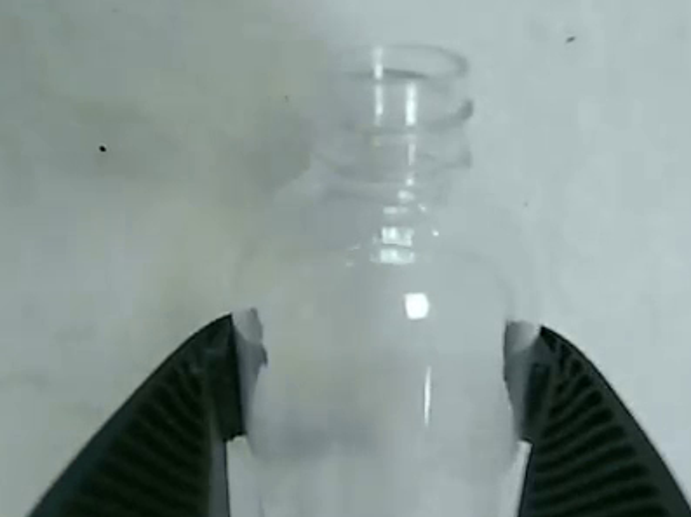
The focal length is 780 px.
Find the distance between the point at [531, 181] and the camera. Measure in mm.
151

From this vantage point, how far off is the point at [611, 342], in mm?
162

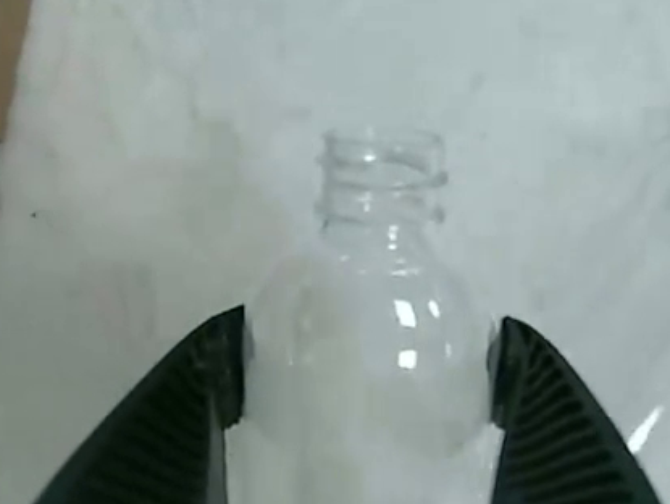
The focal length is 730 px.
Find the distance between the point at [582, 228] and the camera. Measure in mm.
196

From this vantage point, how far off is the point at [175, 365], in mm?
118

